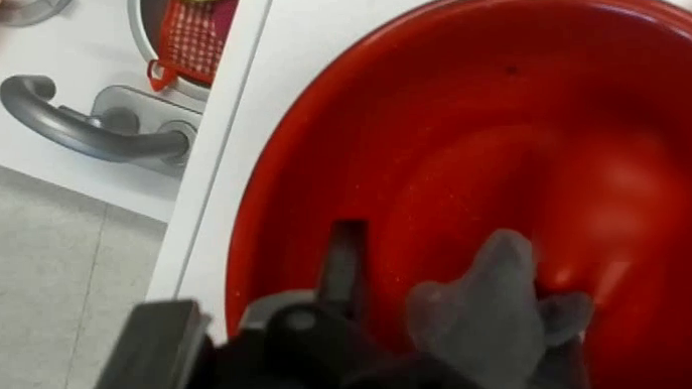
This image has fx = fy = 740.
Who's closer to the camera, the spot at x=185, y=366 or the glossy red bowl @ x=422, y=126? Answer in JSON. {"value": "spot at x=185, y=366"}
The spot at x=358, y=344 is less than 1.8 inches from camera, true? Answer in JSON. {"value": false}
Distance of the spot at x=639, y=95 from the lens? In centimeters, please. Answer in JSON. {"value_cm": 20.1}
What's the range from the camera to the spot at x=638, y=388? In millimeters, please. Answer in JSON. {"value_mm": 213}
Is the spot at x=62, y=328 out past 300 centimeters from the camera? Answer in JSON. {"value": false}
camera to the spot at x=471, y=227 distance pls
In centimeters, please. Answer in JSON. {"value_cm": 22.9}
